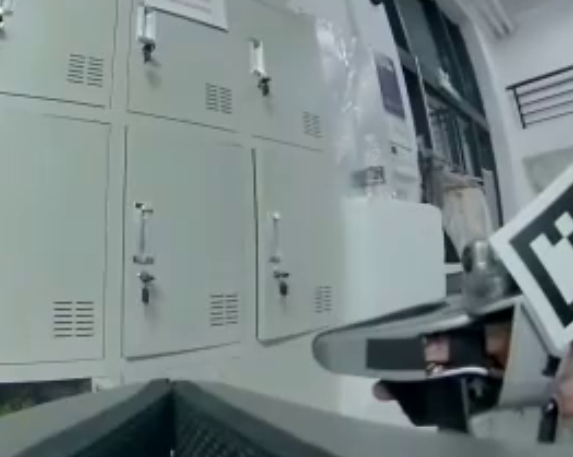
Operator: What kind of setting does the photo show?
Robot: An indoor room
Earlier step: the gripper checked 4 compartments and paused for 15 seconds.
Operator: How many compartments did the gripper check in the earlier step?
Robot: 4 compartments
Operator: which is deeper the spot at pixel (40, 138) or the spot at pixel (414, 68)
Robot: The spot at pixel (414, 68).
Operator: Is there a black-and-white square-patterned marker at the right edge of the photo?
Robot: Yes
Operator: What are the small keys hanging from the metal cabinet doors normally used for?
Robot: Locking and unlocking the doors
